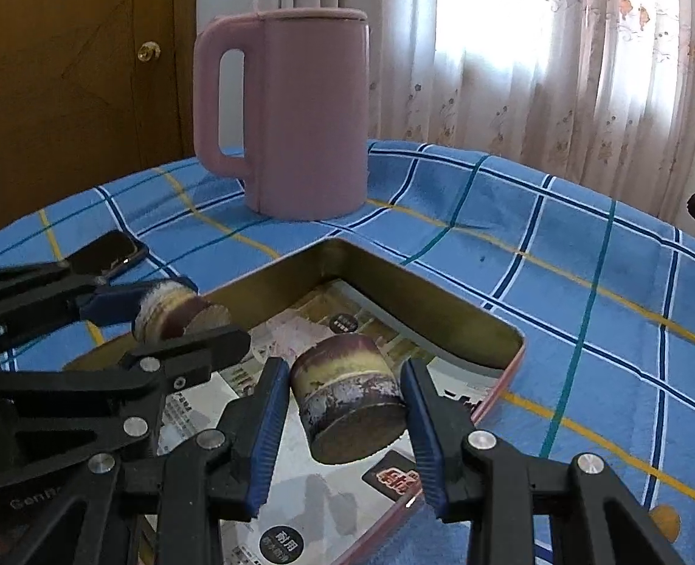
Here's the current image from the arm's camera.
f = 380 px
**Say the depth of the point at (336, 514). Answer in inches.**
roughly 5.7 in

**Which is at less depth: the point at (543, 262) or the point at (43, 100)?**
the point at (543, 262)

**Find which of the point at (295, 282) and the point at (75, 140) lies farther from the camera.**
the point at (75, 140)

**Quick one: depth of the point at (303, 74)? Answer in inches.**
roughly 11.9 in

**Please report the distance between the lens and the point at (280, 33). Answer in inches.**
roughly 10.9 in

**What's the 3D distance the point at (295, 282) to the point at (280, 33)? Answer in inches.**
roughly 8.9 in

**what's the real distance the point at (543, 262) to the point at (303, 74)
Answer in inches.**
roughly 11.0 in

